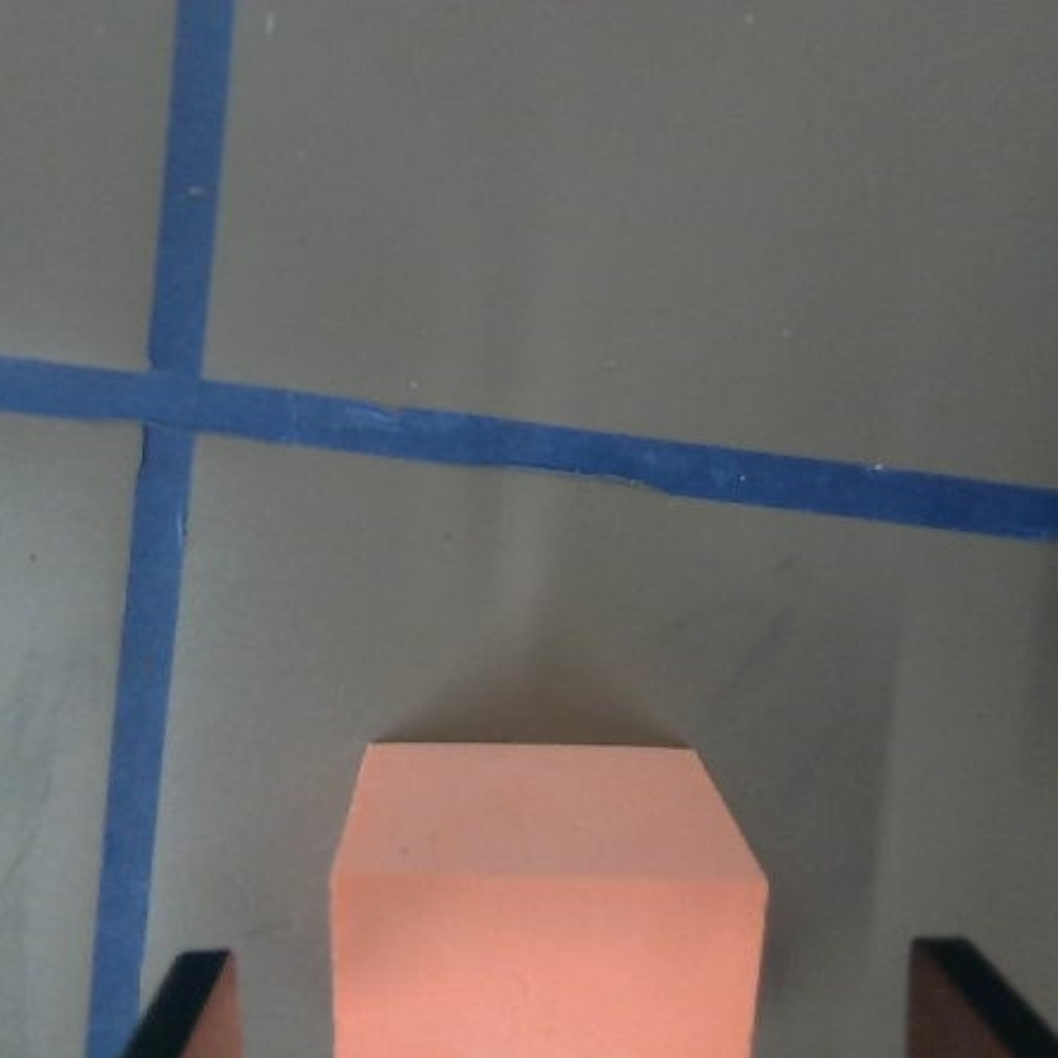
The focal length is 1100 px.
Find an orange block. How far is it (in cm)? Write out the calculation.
Location: (551, 907)
Opposite edges: (333, 941), (760, 941)
Size in the image = 760 - 333 = 427 px
Real size ≈ 6.0 cm
Depth = focal length · real size / size in the image = 1100 · 6.0 / 427 = 15.5 cm
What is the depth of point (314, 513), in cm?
20.4
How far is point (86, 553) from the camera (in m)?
0.21
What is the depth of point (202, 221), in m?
0.20
